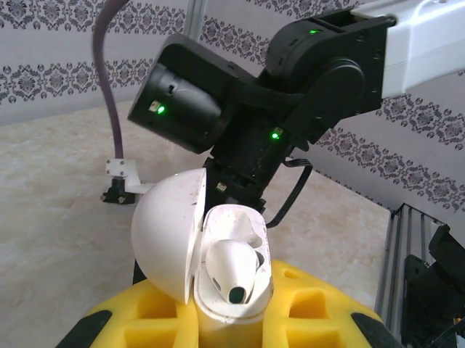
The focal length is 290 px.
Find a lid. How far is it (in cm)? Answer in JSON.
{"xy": [168, 214], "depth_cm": 6.9}
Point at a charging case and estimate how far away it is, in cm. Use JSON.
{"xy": [171, 235], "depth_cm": 6.5}
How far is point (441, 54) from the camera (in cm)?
18.8
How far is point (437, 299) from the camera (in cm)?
41.6
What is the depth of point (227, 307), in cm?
6.5
